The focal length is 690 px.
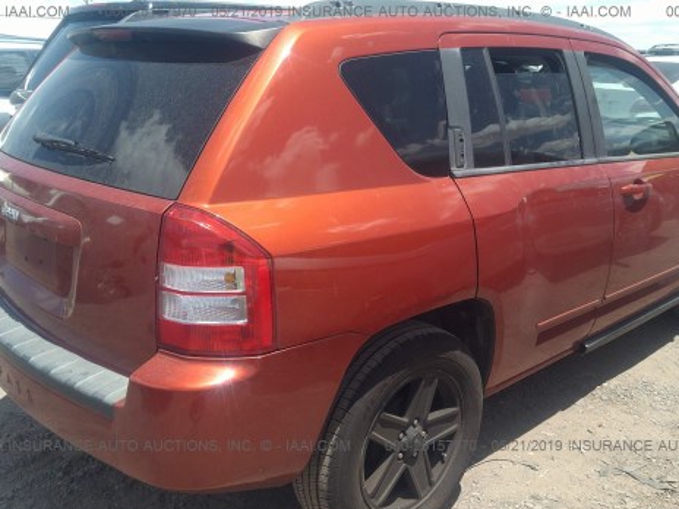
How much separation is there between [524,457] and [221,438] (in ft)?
5.43

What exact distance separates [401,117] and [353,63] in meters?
0.24

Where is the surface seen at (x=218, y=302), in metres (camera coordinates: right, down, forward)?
(-0.32, 0.13, 1.86)

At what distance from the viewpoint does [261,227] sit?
1.87 meters

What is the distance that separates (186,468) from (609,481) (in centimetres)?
185

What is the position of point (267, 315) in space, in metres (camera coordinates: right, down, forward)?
(-0.20, 0.16, 1.87)

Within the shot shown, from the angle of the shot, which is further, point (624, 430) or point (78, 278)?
point (624, 430)

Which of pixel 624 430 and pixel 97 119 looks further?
pixel 624 430

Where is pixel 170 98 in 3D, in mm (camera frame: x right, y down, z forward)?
(-512, -473, 2125)

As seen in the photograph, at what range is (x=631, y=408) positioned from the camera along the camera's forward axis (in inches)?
135

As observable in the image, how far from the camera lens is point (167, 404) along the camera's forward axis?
6.08 ft

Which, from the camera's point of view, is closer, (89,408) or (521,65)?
(89,408)

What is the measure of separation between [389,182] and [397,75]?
1.25 feet

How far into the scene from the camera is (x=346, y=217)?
2.03 m

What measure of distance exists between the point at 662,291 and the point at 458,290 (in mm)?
1877

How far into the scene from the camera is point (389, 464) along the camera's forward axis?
7.88ft

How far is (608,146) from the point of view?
10.2 feet

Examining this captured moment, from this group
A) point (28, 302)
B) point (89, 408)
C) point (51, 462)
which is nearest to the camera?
point (89, 408)

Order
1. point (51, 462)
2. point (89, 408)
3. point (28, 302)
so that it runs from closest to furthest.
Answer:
1. point (89, 408)
2. point (28, 302)
3. point (51, 462)

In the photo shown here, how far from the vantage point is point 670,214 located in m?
3.41

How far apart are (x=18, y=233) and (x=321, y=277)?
3.78ft

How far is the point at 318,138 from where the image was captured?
2.04 meters

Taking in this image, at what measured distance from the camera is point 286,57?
2038 mm
